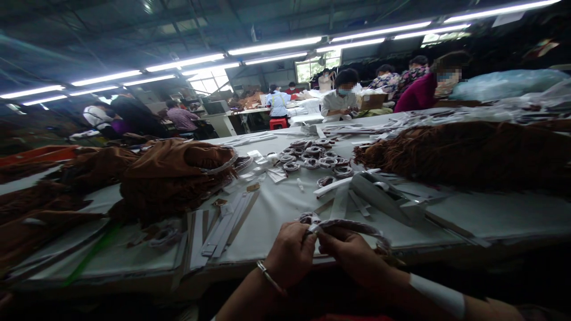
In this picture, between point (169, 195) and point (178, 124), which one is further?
point (178, 124)

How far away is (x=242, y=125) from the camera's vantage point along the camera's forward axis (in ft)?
10.868

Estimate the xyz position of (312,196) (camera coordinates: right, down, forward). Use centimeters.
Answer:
(11.7, 18.5, 54.6)

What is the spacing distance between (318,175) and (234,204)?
40.1 cm

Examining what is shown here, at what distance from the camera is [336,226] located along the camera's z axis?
0.290 meters

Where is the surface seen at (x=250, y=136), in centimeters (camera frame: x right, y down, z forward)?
(-31.7, -31.0, 133.6)

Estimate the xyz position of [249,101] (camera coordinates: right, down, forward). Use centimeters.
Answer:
(-83.2, -196.3, 342.0)

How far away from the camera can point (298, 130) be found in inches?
50.73

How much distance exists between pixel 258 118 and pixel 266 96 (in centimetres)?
192.1

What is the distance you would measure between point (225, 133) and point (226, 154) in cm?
177.5

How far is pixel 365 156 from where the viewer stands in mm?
756

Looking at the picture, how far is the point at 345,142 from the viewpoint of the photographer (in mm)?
947

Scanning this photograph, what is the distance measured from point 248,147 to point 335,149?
2.244 ft

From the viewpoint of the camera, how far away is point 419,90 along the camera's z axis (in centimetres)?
138.4

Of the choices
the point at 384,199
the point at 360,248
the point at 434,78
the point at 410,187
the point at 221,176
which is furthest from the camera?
the point at 434,78

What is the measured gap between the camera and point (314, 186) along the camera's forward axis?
58.9cm

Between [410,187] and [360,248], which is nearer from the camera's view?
[360,248]

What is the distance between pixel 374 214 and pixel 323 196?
171 millimetres

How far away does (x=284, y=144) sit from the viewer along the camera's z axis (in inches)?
42.72

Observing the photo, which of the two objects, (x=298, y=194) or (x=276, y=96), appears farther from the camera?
(x=276, y=96)

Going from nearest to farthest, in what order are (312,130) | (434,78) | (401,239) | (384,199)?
(401,239) < (384,199) < (312,130) < (434,78)

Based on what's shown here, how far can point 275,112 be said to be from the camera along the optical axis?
2866 millimetres

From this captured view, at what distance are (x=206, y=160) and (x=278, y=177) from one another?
35.2 centimetres
